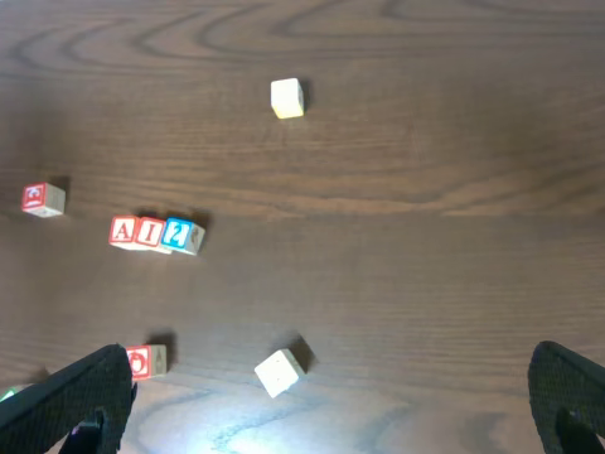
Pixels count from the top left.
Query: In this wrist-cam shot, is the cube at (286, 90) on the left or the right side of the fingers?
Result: left
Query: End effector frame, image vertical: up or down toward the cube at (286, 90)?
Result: up
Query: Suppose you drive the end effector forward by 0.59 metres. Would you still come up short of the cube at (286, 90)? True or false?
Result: false
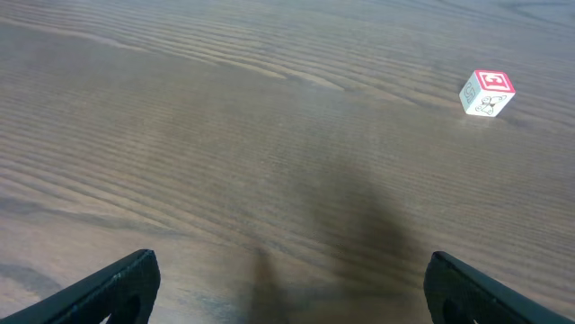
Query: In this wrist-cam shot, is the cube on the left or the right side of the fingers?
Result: right
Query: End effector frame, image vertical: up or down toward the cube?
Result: up
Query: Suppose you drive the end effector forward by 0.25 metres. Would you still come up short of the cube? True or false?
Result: false
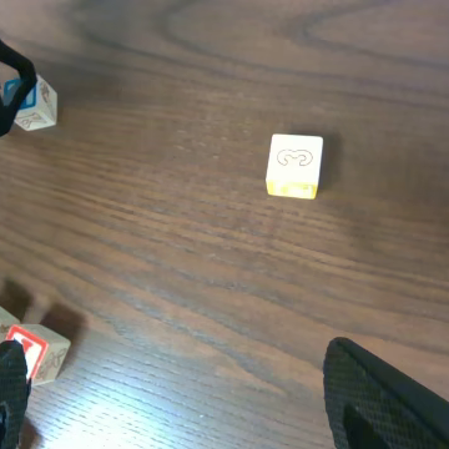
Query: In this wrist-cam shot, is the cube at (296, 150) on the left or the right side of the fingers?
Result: right
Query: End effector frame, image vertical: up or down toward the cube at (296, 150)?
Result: up
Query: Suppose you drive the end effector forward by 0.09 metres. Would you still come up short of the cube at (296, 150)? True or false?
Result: true
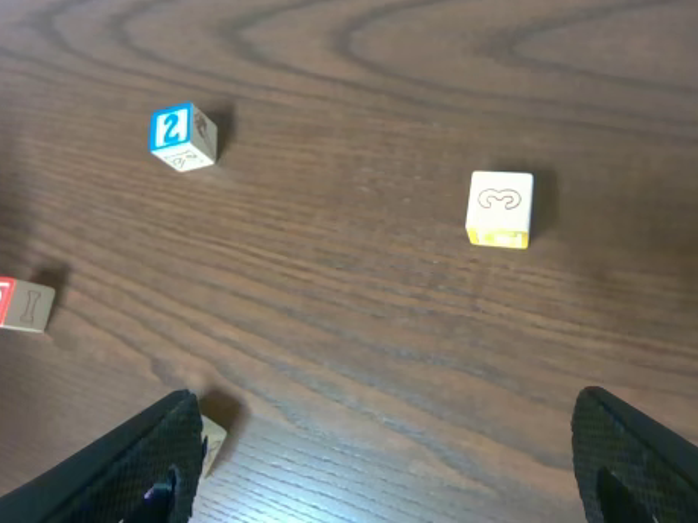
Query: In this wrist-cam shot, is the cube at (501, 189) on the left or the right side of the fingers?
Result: right
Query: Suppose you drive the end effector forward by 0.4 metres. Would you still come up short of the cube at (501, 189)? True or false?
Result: false
